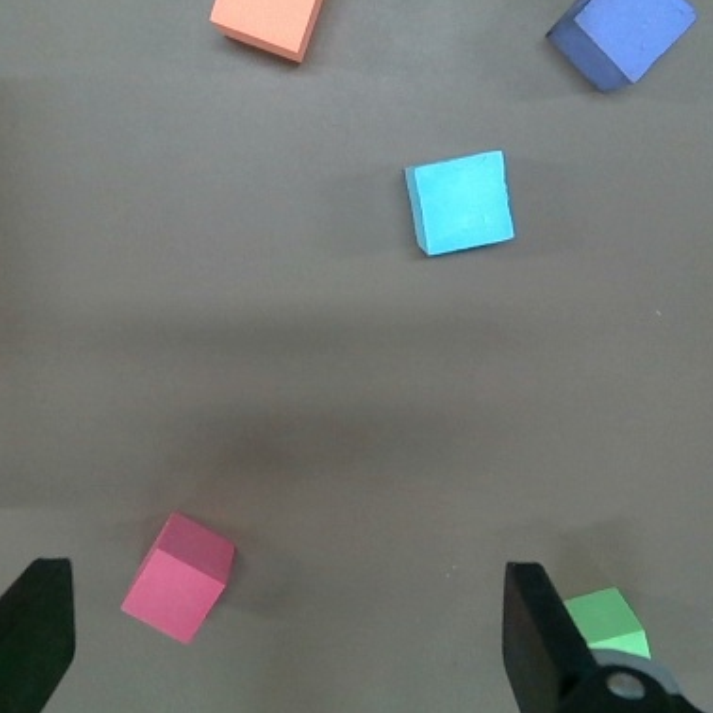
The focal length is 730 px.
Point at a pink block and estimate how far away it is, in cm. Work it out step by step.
Position in the image: (183, 576)
Edges: (146, 559), (217, 598)
Span in the image = sqrt((217 - 146)^2 + (598 - 559)^2) = 81 px
Real span: about 6.0 cm
Distance from the camera = focal length * real span / span in the image = 730 * 6.0 / 81 = 54.1 cm
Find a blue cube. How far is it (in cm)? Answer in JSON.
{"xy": [630, 12], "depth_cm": 46.6}
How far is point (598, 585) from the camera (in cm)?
61.1
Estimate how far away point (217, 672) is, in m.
0.621
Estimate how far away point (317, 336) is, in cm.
56.6
